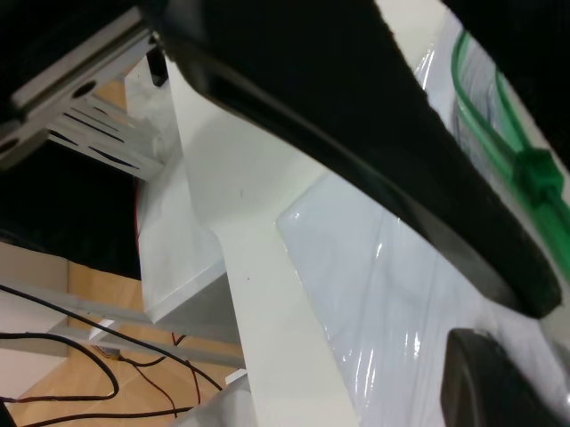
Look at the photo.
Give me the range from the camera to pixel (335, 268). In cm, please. Looks like 32.9 cm.
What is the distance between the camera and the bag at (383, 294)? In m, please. The depth is 0.297 m.
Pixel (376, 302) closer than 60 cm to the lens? Yes
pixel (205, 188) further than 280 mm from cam Yes
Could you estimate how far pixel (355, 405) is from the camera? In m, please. Around 0.295 m.
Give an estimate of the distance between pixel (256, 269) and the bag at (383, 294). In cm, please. I get 11.6 cm.
